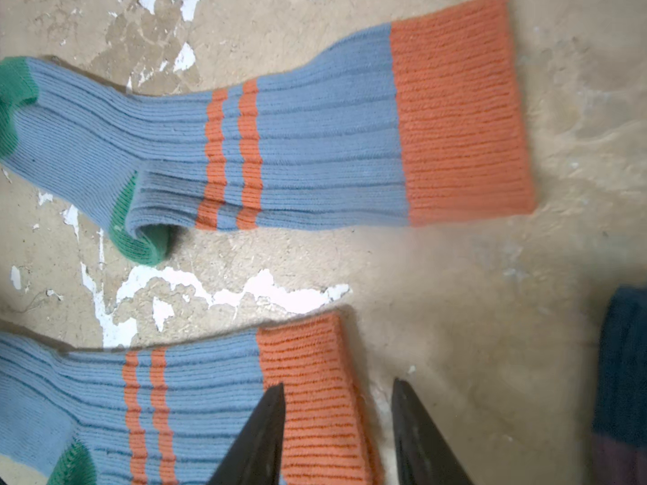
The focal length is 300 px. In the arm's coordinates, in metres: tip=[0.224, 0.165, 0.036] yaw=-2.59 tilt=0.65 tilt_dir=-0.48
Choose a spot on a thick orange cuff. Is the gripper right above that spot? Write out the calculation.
Thick orange cuff: pixel (311, 362)
Where the gripper would land: (363, 371)
Offset right in the picture ≈ -0.020 m
Offset up in the picture ≈ 0.003 m
Picture right, in the arm's axes = (cos(yaw), sin(yaw)) = (cos(-2.59), sin(-2.59)) = (-0.852, -0.524)
Picture up, in the arm's axes = (-sin(yaw), cos(yaw)) = (0.524, -0.852)
Move = offset right × picture right + offset up × picture up = -0.020 × (-0.852, -0.524) + 0.003 × (0.524, -0.852) = (0.019, 0.008) m
New position = tip + move = (0.224, 0.165) + (0.019, 0.008) = (0.243, 0.173) m
Length of the move = √(0.019² + 0.008²) = 0.021 m
Lined up (within 0.02 m)? 0.021 ≥ 0.02, so no
